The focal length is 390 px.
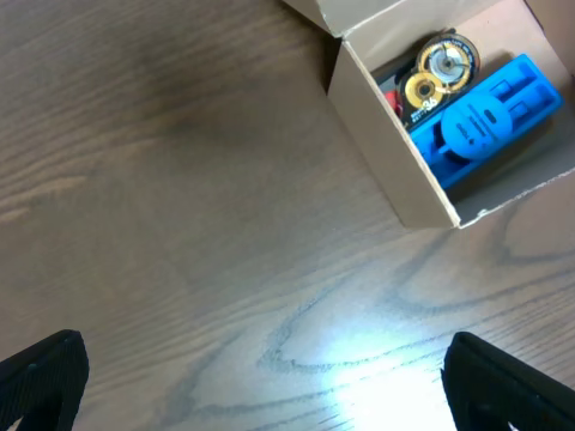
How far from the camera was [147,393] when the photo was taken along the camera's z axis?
32.5 cm

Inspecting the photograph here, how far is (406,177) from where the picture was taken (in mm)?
267

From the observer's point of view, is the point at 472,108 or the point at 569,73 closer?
the point at 472,108

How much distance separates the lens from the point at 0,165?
33.5 centimetres

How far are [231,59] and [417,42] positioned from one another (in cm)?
15.6

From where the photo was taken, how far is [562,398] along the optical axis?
66 millimetres

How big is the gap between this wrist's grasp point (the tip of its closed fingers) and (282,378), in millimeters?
254

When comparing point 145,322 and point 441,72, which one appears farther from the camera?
point 145,322

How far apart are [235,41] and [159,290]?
229 mm

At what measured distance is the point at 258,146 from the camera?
33.7 centimetres

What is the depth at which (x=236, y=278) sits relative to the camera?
33.1cm

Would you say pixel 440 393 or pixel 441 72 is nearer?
pixel 441 72

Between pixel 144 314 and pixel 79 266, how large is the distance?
7.2 centimetres

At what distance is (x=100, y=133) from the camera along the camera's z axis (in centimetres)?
33.7

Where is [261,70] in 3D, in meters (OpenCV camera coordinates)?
(-0.023, -0.128, 0.340)

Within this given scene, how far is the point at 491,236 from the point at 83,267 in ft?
1.149

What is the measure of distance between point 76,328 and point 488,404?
34.0cm

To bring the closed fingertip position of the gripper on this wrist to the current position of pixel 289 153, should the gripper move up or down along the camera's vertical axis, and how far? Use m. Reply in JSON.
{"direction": "up", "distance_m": 0.087}

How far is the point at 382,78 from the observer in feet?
1.069

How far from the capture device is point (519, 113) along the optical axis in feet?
1.026

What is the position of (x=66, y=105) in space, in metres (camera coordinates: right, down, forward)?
(-0.200, -0.099, 0.338)

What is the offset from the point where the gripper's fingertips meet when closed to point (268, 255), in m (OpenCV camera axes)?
(-0.009, 0.000, 0.237)

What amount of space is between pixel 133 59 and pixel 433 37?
0.258 meters

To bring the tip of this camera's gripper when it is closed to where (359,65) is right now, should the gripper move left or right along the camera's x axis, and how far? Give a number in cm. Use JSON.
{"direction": "right", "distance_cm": 5.1}

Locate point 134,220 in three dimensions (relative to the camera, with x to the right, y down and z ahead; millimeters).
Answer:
(-134, 5, 333)
